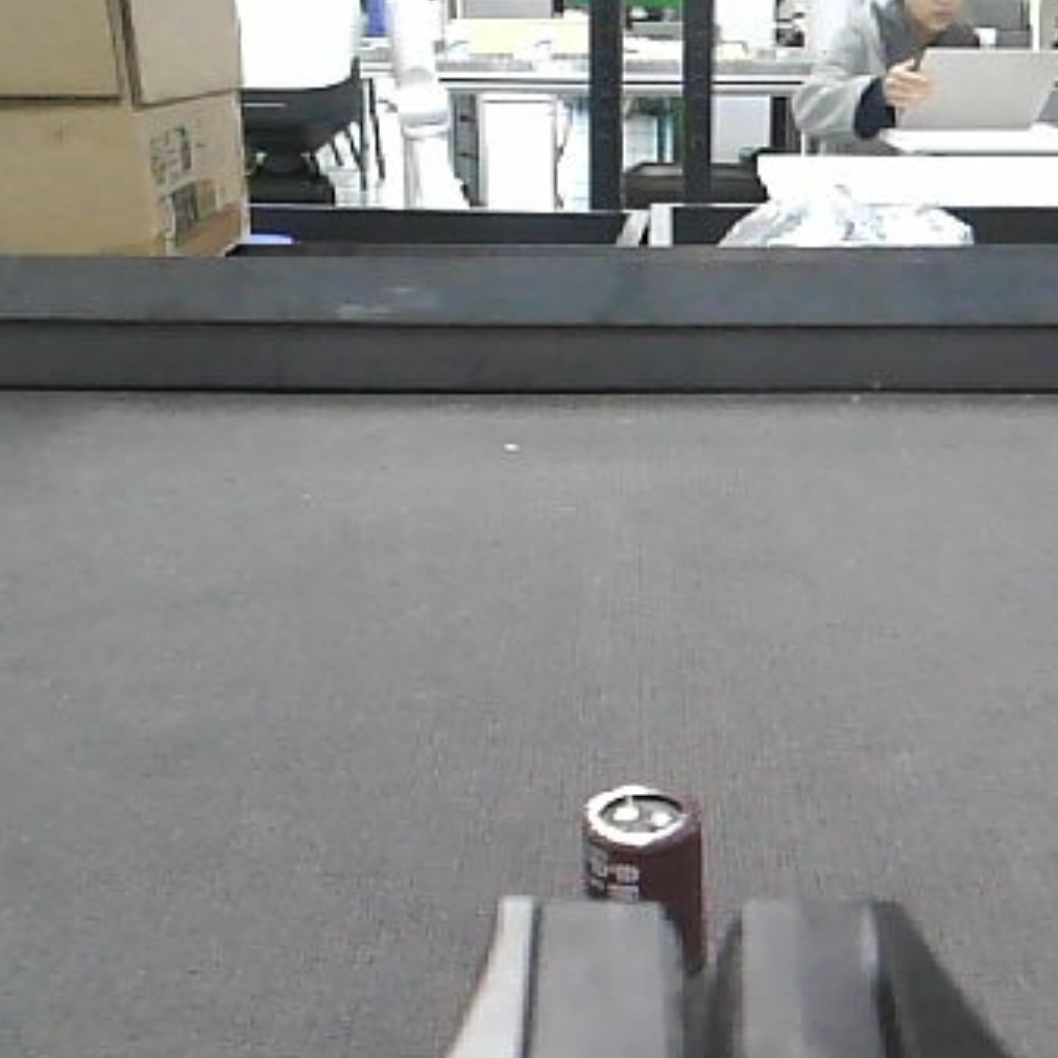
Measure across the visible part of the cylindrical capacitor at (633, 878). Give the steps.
True size ~ 3.0 cm
Endpoints: (583, 878), (702, 878)
Apparent size = 702 - 583 = 119 px
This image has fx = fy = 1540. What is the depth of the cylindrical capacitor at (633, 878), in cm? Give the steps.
Depth = focal length * true size / apparent size = 1540 * 3.0 / 119 = 38.8 cm
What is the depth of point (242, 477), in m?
0.76
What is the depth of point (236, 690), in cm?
53.8
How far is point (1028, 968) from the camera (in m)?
0.39
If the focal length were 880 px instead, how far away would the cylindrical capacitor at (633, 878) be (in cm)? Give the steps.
Depth = focal length * true size / apparent size = 880 * 3.0 / 119 = 22.2 cm
